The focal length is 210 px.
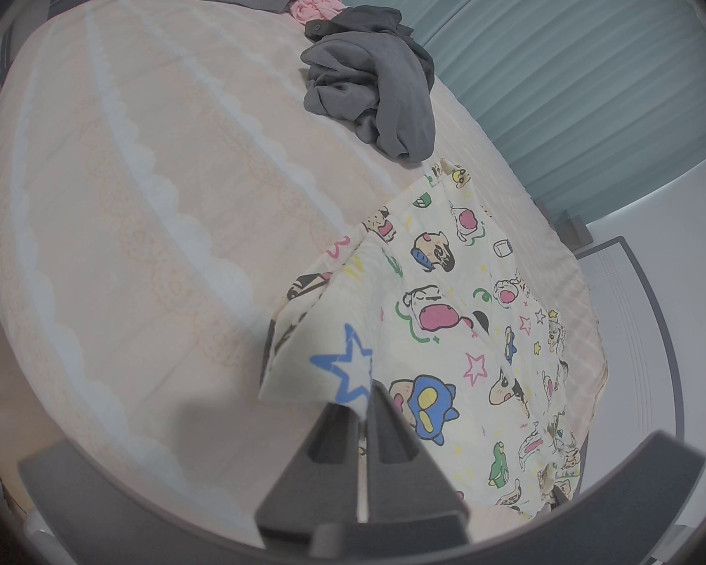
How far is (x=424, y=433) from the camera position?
0.347ft

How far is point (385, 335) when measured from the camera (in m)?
0.110

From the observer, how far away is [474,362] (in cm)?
13.3

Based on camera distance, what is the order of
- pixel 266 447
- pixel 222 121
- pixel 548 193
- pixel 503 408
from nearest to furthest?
pixel 266 447
pixel 222 121
pixel 503 408
pixel 548 193

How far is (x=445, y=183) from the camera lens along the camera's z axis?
226 mm

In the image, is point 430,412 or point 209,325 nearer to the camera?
point 209,325

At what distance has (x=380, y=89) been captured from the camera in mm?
146

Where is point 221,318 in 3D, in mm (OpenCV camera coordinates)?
(-57, 16, 84)

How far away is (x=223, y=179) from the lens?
10.0cm

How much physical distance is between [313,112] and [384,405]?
0.746 ft

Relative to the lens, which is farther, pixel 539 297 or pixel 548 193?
pixel 548 193

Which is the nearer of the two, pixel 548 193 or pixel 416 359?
pixel 416 359

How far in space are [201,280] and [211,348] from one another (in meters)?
0.029

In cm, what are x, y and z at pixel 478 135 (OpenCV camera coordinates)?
(48.7, -57.1, 64.4)

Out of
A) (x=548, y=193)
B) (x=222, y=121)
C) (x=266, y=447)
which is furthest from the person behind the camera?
(x=548, y=193)

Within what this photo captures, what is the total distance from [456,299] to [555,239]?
107.5 centimetres

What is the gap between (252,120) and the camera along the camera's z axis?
122 millimetres

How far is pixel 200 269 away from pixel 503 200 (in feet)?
1.955

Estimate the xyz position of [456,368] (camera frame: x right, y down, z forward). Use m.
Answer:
(0.067, 0.057, 0.127)

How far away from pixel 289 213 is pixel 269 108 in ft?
0.347

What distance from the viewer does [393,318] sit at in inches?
4.61

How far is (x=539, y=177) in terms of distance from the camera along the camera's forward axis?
107.9 cm

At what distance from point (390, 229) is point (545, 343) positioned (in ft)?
1.175
